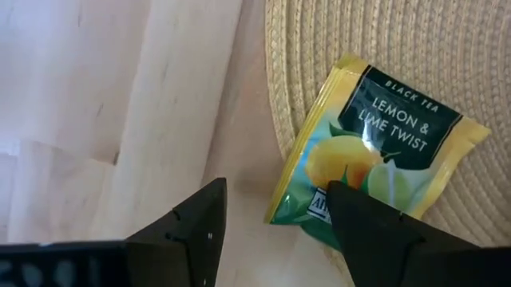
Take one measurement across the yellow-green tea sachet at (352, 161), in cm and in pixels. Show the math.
True size ≈ 6.1 cm
Opposite edges: (300, 133), (431, 204)
Apparent size = √((431 - 300)² + (204 - 133)²) = 149 px
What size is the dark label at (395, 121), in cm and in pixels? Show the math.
True size ≈ 4.1 cm
Opposite edges: (350, 96), (440, 147)
Apparent size = √((440 - 350)² + (147 - 96)²) = 103 px
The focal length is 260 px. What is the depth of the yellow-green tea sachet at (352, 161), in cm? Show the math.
Depth = focal length · true size / apparent size = 260 · 6.1 / 149 = 10.6 cm
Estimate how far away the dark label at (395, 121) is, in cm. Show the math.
Depth = focal length · true size / apparent size = 260 · 4.1 / 103 = 10.3 cm
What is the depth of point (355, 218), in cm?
8.3
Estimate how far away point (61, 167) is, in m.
0.111
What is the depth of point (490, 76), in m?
0.099
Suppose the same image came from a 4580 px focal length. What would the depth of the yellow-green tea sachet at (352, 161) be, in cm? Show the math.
Depth = focal length · true size / apparent size = 4580 · 6.1 / 149 = 187.5 cm
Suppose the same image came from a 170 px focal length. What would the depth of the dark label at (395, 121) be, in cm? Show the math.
Depth = focal length · true size / apparent size = 170 · 4.1 / 103 = 6.8 cm
